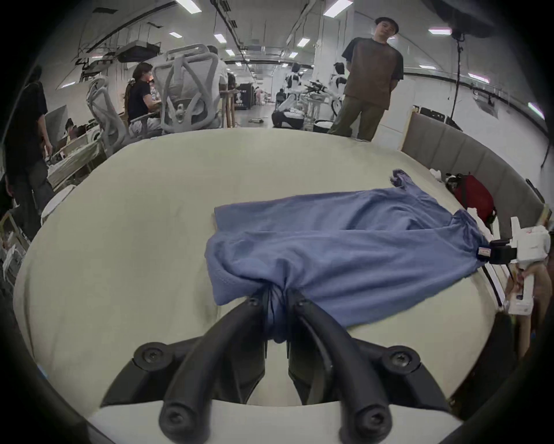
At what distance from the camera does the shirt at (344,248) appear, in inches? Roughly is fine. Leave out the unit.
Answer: 7
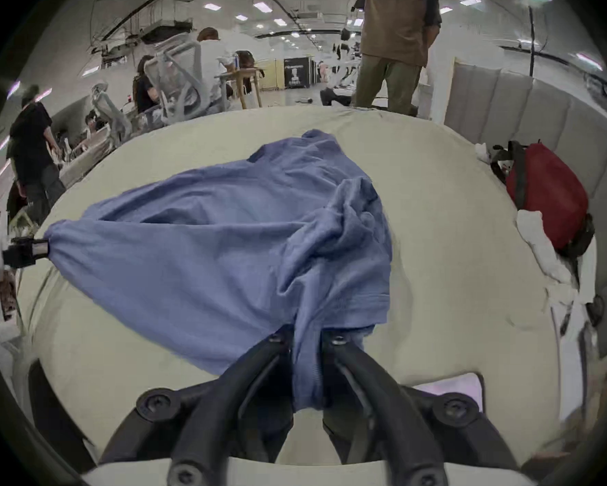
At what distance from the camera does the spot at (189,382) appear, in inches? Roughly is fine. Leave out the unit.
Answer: 5
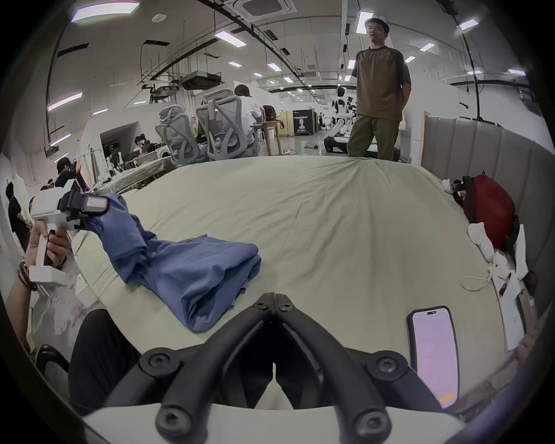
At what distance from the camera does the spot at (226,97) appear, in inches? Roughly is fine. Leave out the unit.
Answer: 45
